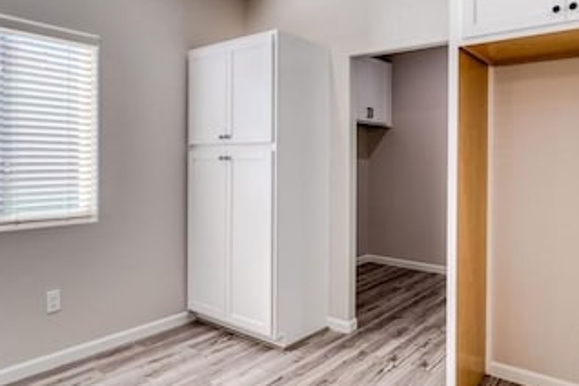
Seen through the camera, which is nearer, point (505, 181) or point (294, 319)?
point (505, 181)

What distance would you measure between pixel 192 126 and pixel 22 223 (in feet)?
4.27

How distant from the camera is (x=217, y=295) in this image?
3.44 meters

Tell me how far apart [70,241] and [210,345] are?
1149mm

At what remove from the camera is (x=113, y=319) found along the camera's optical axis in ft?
10.5

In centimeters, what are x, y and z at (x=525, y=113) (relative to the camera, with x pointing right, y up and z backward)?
(132, 45, -256)

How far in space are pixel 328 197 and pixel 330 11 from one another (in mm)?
1398

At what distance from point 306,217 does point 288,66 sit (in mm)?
1066

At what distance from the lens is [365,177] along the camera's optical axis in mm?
5668

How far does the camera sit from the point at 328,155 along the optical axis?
349cm

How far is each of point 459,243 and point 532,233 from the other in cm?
60

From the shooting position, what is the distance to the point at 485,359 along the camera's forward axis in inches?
110

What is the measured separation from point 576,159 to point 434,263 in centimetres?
297

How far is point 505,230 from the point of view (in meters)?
2.69

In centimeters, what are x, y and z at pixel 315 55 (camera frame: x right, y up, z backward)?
(20, 101, -333)

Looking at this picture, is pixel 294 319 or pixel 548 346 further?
pixel 294 319

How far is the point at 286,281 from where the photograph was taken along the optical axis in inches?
126

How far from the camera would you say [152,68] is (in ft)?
10.8

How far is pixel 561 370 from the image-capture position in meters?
2.58

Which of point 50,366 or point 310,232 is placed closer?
point 50,366

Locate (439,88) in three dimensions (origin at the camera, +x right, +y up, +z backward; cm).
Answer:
(165, 116, -503)
